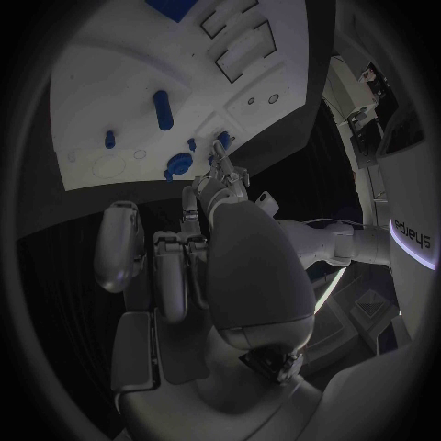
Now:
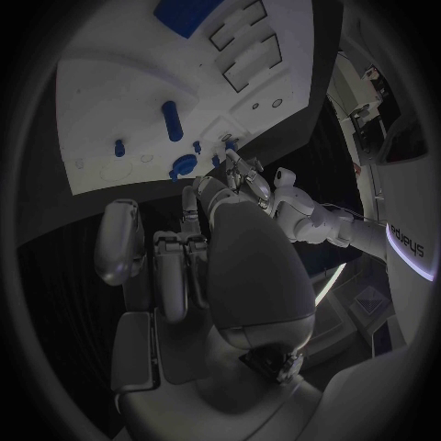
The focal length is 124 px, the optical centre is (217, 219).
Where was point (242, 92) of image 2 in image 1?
[236, 83]
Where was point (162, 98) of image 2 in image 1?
[153, 87]
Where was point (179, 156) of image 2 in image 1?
[174, 154]
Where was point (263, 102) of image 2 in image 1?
[259, 97]
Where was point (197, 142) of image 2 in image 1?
[191, 140]
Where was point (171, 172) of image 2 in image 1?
[166, 171]
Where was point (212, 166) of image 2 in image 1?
[209, 167]
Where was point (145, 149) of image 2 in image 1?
[138, 143]
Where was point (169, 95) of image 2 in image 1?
[160, 84]
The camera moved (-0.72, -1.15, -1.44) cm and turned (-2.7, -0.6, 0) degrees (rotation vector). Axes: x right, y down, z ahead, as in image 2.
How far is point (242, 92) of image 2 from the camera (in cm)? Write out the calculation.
Same point in image 1: (236, 83)
Lens distortion: too large to triangulate
Depth ~ 15.0 cm
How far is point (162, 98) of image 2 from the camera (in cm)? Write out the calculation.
Same point in image 1: (153, 87)
Lens distortion: too large to triangulate
Depth ~ 10.2 cm
